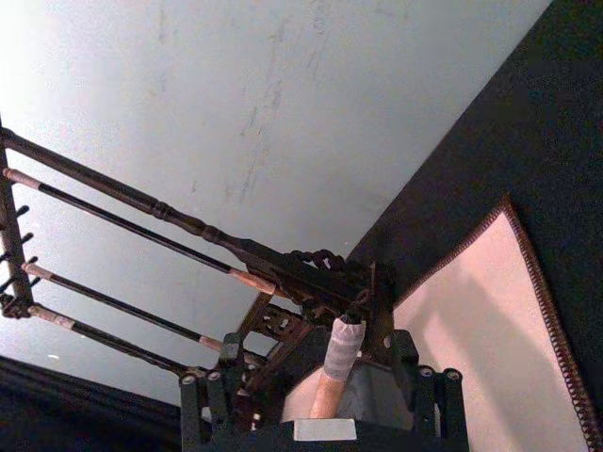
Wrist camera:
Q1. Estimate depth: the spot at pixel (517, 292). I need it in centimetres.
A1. 18.7 cm.

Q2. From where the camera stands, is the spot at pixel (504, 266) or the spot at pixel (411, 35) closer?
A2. The spot at pixel (504, 266).

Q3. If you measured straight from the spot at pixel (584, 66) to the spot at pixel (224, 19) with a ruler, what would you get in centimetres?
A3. 27.7 cm.

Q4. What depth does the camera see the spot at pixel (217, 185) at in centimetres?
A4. 46.5 cm.

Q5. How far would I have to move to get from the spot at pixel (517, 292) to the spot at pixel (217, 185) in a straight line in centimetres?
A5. 36.1 cm.

